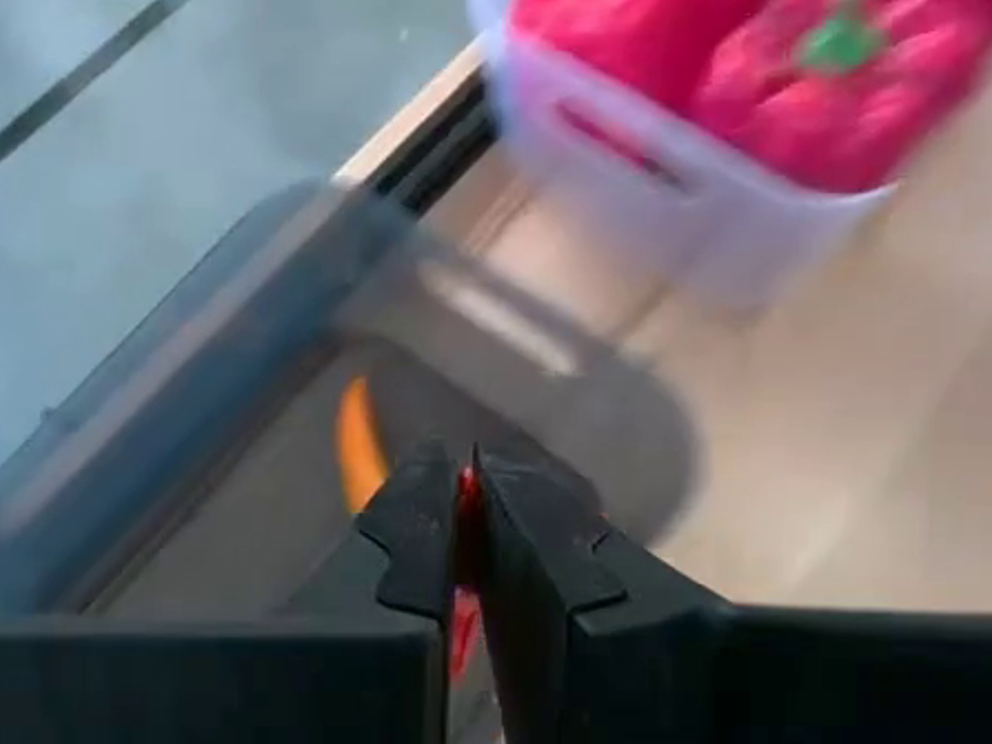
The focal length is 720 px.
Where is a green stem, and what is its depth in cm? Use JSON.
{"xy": [842, 45], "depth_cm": 19.5}
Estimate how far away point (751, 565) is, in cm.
22.0
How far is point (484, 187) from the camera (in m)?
0.290
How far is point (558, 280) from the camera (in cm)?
26.9
